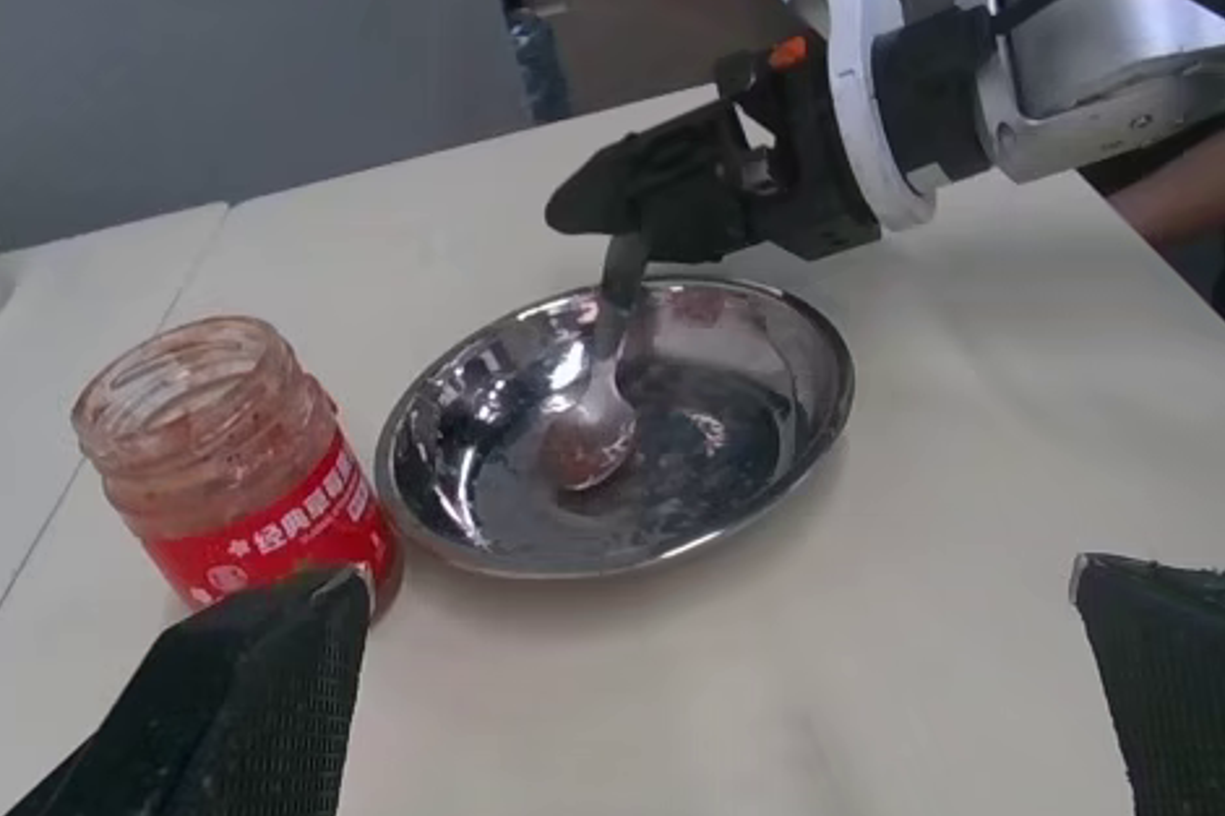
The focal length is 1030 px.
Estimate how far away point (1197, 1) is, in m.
0.234
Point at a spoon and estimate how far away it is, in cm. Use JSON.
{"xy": [592, 436], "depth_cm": 32.1}
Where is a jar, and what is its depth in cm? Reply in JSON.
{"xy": [220, 454], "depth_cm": 24.2}
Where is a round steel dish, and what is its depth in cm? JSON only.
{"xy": [736, 376], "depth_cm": 32.1}
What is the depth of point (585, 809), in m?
0.226
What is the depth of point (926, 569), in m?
0.259
